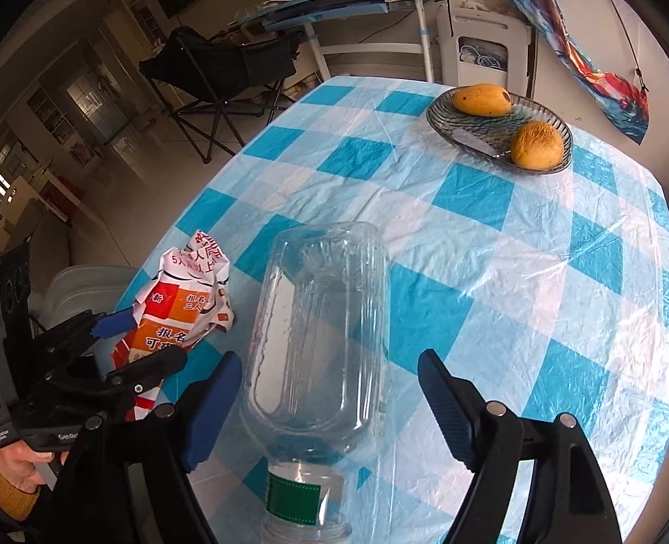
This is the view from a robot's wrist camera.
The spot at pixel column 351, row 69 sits 121.1 cm from the camera.
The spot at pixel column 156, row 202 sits 116.9 cm from the camera.
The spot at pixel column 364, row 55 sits 109.0 cm from the camera.
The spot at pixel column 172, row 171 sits 128.0 cm from the camera.
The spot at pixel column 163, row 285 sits 14.8 cm from the camera.
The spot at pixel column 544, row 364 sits 10.9 cm from the camera.
